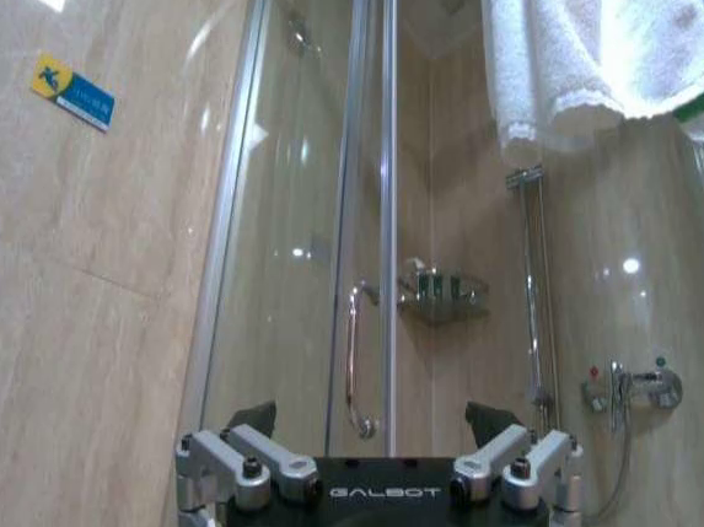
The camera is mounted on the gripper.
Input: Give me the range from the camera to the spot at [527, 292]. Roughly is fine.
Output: 1241mm
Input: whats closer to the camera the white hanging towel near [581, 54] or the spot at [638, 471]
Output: the white hanging towel near [581, 54]
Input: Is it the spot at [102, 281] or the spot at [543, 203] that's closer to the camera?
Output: the spot at [102, 281]
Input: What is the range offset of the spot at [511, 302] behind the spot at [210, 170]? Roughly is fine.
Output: 360mm
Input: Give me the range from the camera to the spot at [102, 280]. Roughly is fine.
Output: 718mm
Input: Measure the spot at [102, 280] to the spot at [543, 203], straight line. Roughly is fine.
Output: 1218mm
